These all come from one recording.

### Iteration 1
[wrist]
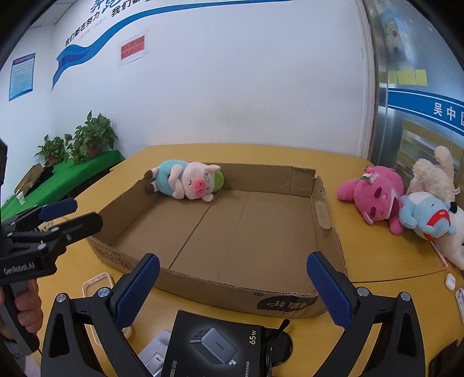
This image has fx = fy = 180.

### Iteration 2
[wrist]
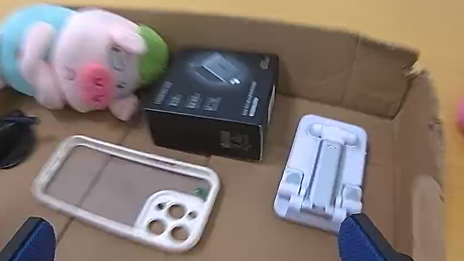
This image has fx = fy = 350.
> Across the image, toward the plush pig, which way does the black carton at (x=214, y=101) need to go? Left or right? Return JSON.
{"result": "left"}
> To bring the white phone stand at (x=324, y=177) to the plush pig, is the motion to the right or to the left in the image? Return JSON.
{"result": "left"}
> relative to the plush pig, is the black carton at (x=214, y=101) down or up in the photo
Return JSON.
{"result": "down"}
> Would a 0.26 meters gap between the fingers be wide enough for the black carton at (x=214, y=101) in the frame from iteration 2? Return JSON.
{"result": true}
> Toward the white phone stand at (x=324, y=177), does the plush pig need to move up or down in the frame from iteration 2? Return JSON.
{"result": "down"}
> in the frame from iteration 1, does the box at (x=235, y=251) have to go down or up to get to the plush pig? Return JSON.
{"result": "up"}
